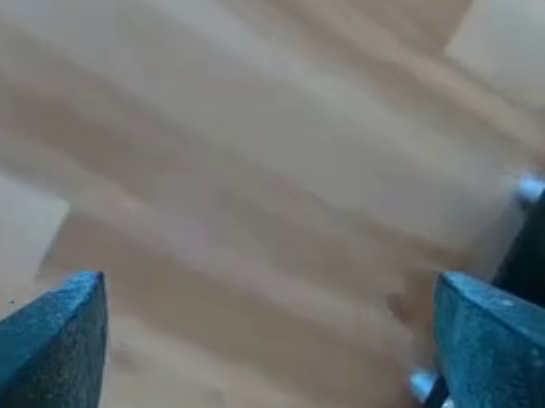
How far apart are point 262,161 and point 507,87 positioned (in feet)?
0.395

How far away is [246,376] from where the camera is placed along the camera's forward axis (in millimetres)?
299

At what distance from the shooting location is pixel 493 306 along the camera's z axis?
3.68 inches

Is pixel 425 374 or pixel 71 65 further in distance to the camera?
pixel 425 374

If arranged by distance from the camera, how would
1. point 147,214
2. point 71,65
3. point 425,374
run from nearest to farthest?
point 71,65
point 147,214
point 425,374

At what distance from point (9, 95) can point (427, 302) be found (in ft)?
0.686

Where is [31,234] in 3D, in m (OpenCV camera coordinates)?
(-0.098, 0.012, 0.258)

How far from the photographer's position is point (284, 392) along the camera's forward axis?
30.7cm

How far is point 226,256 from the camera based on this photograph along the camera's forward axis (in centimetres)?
28.5

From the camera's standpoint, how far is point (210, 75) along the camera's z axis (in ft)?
0.875

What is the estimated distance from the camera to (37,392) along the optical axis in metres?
0.074

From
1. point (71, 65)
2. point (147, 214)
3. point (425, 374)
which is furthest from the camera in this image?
point (425, 374)

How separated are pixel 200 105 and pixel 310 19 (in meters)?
0.059

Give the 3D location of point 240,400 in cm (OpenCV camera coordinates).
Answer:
(-1.5, 9.0, 30.1)

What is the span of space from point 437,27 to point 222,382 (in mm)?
184

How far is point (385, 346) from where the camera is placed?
1.041ft

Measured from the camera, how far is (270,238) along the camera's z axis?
0.289 metres

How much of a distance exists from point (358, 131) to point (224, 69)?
66 mm

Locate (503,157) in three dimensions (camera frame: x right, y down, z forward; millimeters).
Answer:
(107, -22, 315)

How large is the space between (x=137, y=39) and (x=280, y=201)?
0.092m

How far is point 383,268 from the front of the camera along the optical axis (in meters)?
0.309

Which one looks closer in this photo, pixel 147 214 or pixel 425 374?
pixel 147 214

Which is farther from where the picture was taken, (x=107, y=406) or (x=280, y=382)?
(x=280, y=382)
